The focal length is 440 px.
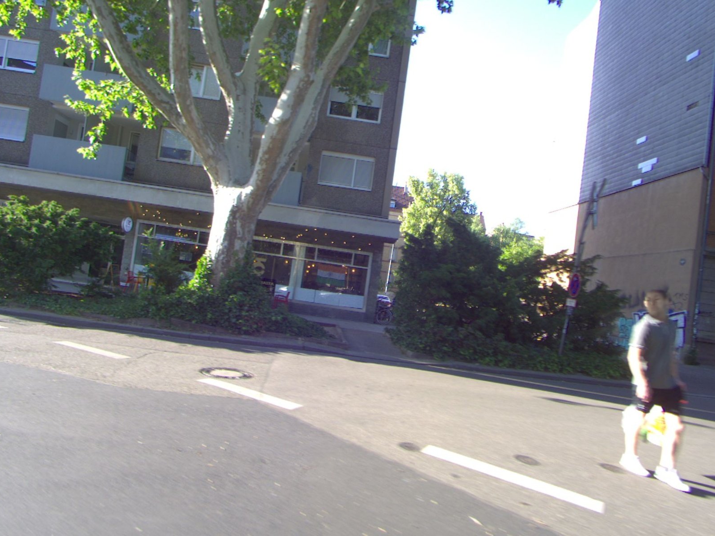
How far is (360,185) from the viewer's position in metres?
18.6

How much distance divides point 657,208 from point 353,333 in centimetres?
1732

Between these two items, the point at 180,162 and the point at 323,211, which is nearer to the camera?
the point at 323,211

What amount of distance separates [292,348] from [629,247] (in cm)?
2051

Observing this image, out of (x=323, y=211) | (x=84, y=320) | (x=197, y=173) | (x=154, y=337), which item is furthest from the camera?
(x=197, y=173)

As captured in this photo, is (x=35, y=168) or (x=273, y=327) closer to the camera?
(x=273, y=327)

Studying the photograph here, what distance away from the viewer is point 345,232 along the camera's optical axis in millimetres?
17116

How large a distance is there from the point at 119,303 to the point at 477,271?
347 inches

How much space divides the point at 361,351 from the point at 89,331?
565 centimetres

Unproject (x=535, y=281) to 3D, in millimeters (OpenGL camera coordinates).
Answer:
(5700, -424, -14069)

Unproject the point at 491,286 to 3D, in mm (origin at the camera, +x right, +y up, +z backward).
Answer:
(3684, -493, -12095)

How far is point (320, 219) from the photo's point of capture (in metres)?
16.8

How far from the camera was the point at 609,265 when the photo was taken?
78.7 ft

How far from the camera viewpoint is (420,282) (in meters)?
11.4

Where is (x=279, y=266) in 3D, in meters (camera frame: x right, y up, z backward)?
(-4.58, 0.06, -25.83)

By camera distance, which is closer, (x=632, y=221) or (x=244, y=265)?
(x=244, y=265)

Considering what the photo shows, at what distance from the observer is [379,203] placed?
1839 centimetres

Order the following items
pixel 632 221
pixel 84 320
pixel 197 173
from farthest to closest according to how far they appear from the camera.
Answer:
pixel 632 221 → pixel 197 173 → pixel 84 320

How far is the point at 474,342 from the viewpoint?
10605 mm

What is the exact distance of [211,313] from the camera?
32.5 feet

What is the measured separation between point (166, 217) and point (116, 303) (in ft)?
26.4

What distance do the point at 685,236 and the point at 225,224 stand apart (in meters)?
19.7

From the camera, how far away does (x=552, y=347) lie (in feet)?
38.5
